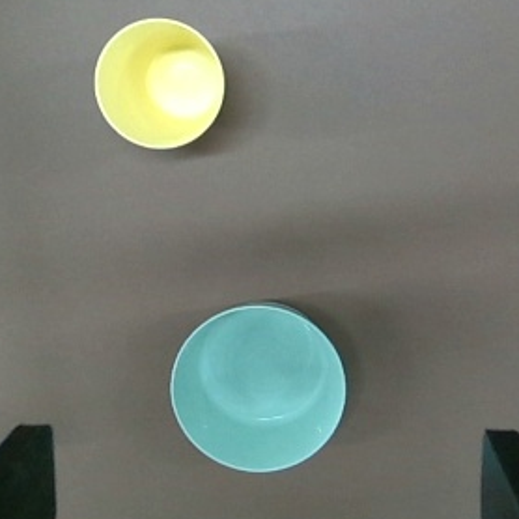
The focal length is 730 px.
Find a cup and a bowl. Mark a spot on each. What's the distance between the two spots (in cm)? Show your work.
Cup: pixel (157, 84), depth: about 50.4 cm
Bowl: pixel (258, 387), depth: about 54.3 cm
Gap across the image: about 23.3 cm
Depth gap = 54.3 - 50.4 = 3.9 cm
Distance = sqrt(gap across the image^2 + depth gap^2) = sqrt(23.3^2 + 3.9^2) = 23.6 cm
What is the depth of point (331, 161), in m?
0.519
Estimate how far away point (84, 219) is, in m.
0.526
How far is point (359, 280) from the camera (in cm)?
53.4
